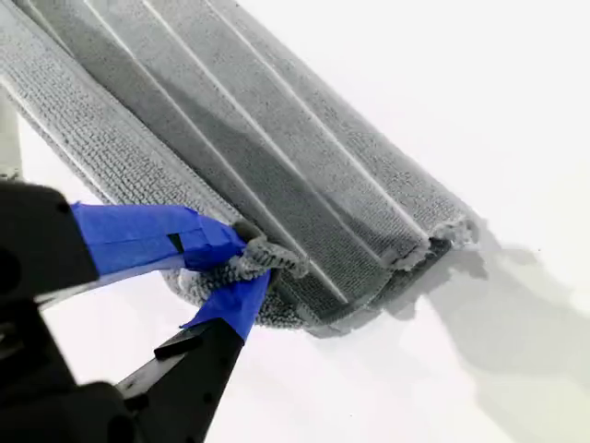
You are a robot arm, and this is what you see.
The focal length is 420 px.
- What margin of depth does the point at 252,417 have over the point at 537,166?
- My estimate is 100 mm.
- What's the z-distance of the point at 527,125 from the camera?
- Depth: 167 mm.
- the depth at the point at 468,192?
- Somewhere near 179 mm.
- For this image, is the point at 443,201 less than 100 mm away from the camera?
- No
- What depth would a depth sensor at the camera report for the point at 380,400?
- Close to 210 mm.
